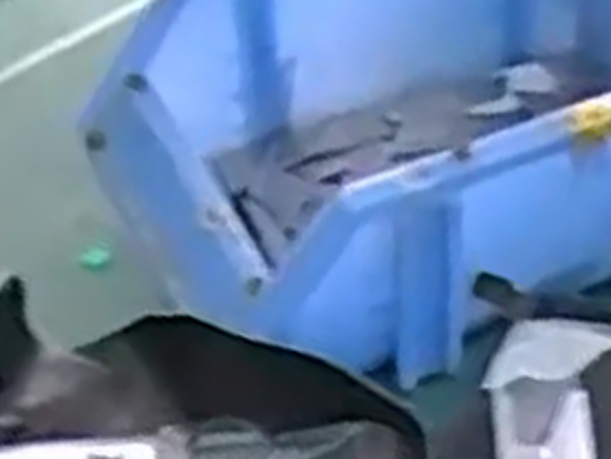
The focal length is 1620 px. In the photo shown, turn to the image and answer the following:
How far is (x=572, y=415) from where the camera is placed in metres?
0.428

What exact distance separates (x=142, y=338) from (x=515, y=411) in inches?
4.41

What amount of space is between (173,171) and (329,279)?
7.1 cm

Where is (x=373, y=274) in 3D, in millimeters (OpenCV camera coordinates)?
(18, 12, 420)

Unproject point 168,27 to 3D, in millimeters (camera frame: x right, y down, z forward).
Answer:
(-39, -58, 487)

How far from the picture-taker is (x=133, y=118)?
48.2 centimetres

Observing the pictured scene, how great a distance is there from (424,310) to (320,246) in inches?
1.69

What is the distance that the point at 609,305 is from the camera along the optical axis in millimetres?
462

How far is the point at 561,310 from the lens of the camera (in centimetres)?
45.9

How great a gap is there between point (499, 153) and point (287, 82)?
12.5 cm

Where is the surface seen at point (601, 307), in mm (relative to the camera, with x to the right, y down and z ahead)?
(85, 22, 460)

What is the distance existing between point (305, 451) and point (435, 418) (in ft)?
0.119

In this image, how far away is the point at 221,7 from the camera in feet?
1.600

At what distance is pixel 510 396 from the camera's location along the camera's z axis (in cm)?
43.6

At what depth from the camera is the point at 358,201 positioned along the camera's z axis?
15.85 inches

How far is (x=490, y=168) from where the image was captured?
0.414 metres

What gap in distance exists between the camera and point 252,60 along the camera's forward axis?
1.661 feet
